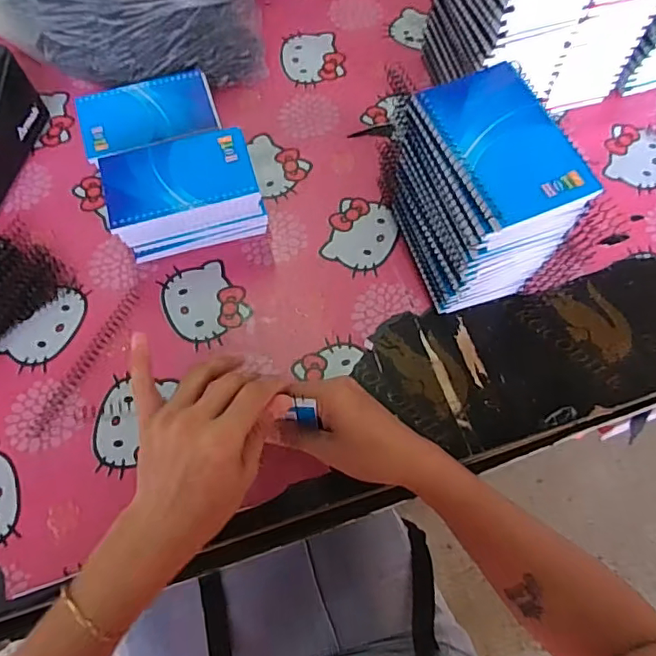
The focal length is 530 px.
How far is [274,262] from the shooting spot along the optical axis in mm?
534

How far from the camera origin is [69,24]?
532 mm

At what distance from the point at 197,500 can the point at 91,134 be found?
1.316 feet

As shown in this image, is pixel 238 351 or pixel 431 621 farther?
pixel 431 621

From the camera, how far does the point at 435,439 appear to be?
46.4cm

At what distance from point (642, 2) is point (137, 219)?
0.514 meters

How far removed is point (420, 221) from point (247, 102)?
0.272m

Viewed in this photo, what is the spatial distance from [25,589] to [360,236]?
0.427m

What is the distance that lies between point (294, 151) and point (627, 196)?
36.2 cm

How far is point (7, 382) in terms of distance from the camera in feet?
1.579

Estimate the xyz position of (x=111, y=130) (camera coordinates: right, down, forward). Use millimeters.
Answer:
(-220, -202, 538)

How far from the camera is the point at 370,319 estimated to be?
509mm

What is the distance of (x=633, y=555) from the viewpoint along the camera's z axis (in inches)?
52.28

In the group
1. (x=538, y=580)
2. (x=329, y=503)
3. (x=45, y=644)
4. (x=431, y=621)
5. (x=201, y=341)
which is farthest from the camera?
(x=431, y=621)

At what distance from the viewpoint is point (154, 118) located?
545 millimetres

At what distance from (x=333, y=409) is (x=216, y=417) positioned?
94 millimetres

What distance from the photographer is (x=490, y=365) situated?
49.4 cm

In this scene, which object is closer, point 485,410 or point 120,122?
point 485,410

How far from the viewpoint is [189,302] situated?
1.689ft

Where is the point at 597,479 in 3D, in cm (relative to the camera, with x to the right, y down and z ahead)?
(70.2, 39.5, 137.3)

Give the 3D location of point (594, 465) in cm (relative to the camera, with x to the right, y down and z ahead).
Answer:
(69.9, 36.0, 138.3)

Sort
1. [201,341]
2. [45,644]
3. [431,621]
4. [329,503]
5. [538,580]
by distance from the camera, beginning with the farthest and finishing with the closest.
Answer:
[431,621] → [201,341] → [329,503] → [538,580] → [45,644]

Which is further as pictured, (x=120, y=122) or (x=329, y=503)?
(x=120, y=122)
